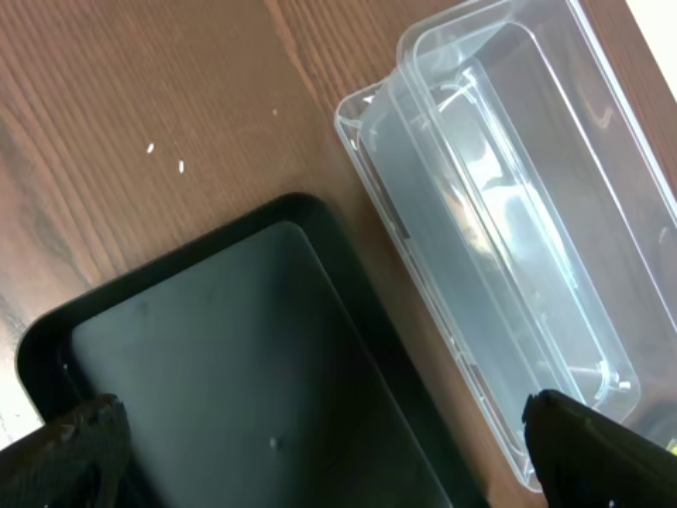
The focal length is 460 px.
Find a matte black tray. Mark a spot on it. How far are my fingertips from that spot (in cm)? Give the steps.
Where the fingertips would meet: pixel (319, 417), depth ≈ 9.5 cm
Matte black tray: pixel (237, 339), depth ≈ 29.2 cm
Forward = object depth − fingertip depth = 29.2 − 9.5 = 19.7 cm
Right of the fingertips ≈ -5.4 cm
Down from the fingertips ≈ 2.0 cm
Total distance = √(forward² + right² + down²) = √(19.7² + (-5.4)² + 2.0²) = 20.5 cm
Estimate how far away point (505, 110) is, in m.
0.353
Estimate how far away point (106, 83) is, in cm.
28.9
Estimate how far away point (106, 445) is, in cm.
8.9
